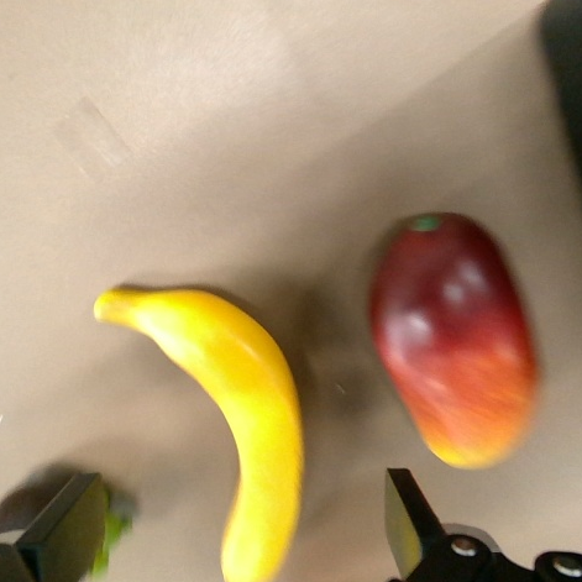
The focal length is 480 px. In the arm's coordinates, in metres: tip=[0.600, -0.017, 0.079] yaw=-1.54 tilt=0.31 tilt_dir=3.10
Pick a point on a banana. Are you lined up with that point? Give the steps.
Banana: pixel (250, 419)
Where the gripper would land: (256, 387)
Gap right in the image ~ -0.003 m
Gap up in the image ~ -0.016 m
Image right, in the arm's axes = (cos(yaw), sin(yaw)) = (cos(-1.54), sin(-1.54)) = (0.031, -1.000)
Image up, in the arm's axes = (-sin(yaw), cos(yaw)) = (1.000, 0.031)
Move = gap right * image right + gap up * image up = -0.003 * (0.031, -1.000) + (-0.016) * (1.000, 0.031) = (-0.016, 0.003) m
Goal = tip + move = (0.600, -0.017) + (-0.016, 0.003) = (0.584, -0.014) m
Length of the move = sqrt((-0.016)**2 + 0.003**2) = 0.016 m
Lined up (within 0.02 m)? 0.016 < 0.02, so yes
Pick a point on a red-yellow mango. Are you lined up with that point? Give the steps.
Red-yellow mango: pixel (454, 339)
Where the gripper would land: (256, 387)
Gap right in the image ~ 0.077 m
Gap up in the image ~ 0.036 m
Image right, in the arm's axes = (cos(yaw), sin(yaw)) = (cos(-1.54), sin(-1.54)) = (0.031, -1.000)
Image up, in the arm's axes = (-sin(yaw), cos(yaw)) = (1.000, 0.031)
Move = gap right * image right + gap up * image up = 0.077 * (0.031, -1.000) + 0.036 * (1.000, 0.031) = (0.038, -0.076) m
Goal = tip + move = (0.600, -0.017) + (0.038, -0.076) = (0.638, -0.093) m
Length of the move = sqrt(0.038**2 + (-0.076)**2) = 0.085 m
Lined up (within 0.02 m)? 0.085 >= 0.02, so no
